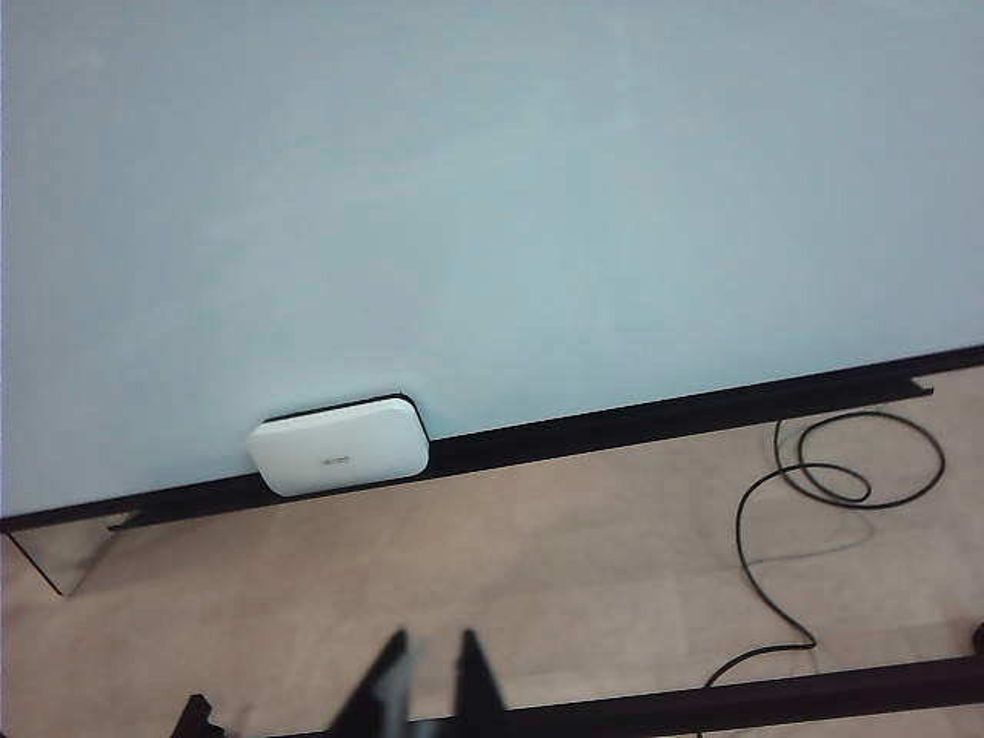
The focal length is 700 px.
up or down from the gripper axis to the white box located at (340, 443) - down
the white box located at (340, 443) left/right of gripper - left
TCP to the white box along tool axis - 33.5 centimeters
